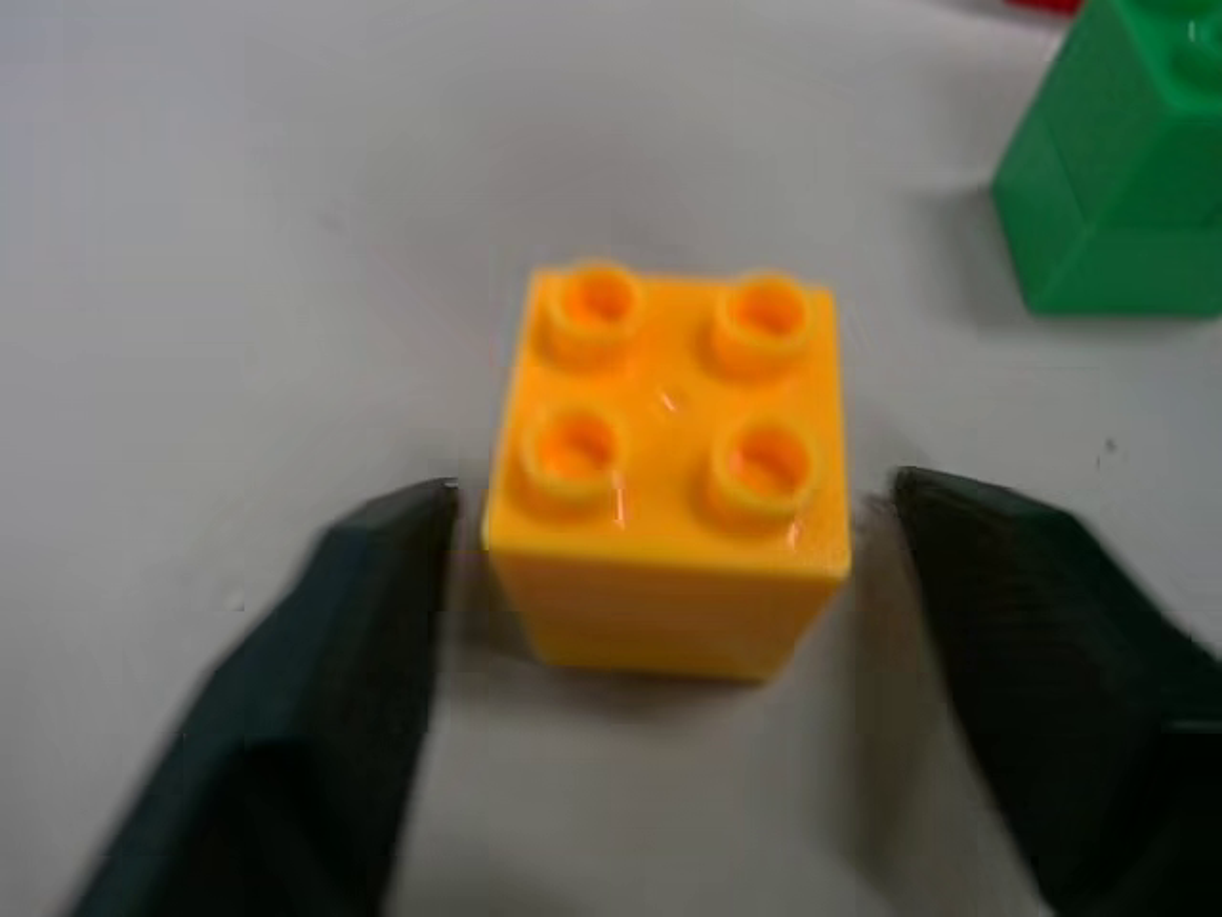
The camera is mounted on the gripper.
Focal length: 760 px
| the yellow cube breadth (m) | 0.034 |
